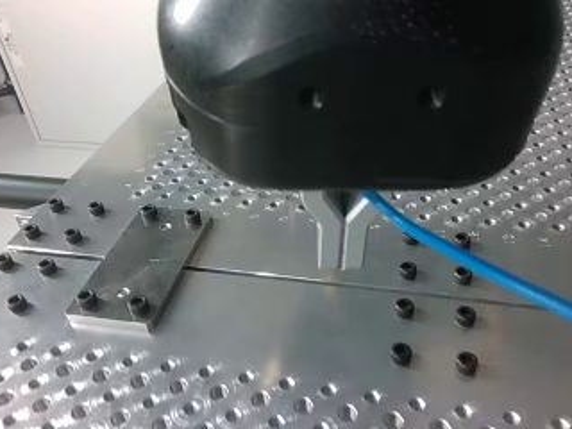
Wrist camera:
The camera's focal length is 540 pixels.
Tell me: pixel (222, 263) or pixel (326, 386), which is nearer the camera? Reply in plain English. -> Of the two, pixel (222, 263) and pixel (326, 386), the one nearest the camera is pixel (326, 386).
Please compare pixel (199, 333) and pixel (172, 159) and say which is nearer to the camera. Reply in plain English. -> When pixel (199, 333) and pixel (172, 159) are compared by distance to the camera, the closer is pixel (199, 333).
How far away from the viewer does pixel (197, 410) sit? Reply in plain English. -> In camera coordinates, pixel (197, 410) has a depth of 246 mm.
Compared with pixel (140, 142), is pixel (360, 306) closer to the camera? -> Yes
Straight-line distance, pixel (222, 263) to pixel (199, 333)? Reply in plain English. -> Straight-line distance, pixel (222, 263) to pixel (199, 333): 54 mm.
